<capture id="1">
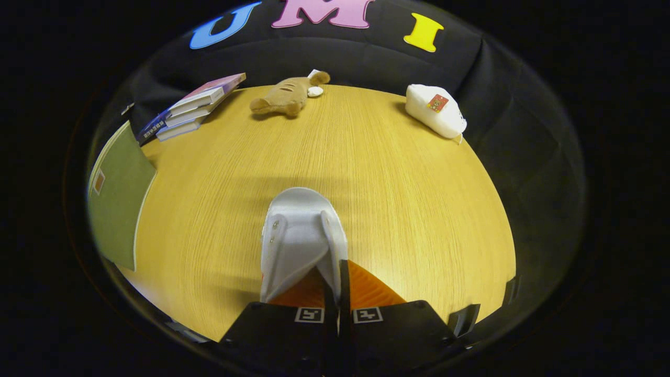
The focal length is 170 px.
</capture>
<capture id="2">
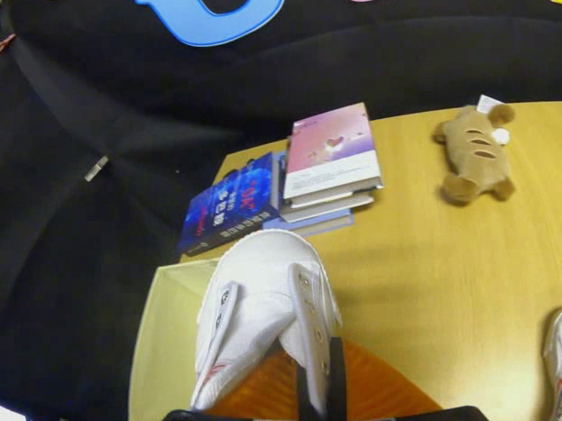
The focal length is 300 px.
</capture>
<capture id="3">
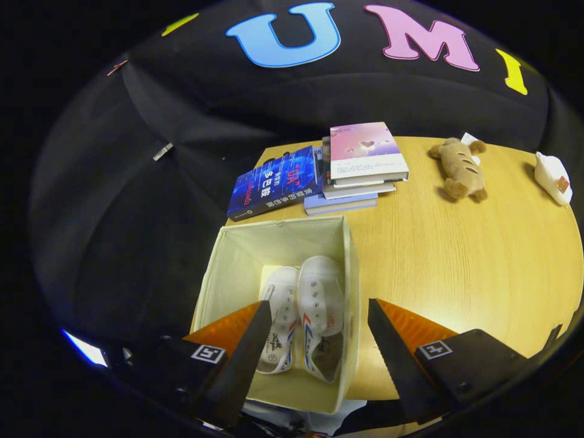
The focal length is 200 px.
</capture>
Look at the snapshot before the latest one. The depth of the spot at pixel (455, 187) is 15.4 inches.
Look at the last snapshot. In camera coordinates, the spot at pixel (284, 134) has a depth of 28.3 inches.
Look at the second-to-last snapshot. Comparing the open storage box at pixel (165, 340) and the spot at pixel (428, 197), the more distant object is the spot at pixel (428, 197).
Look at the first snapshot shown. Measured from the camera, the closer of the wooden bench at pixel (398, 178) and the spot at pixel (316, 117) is the wooden bench at pixel (398, 178).
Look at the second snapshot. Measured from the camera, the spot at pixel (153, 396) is 11.9 inches away.
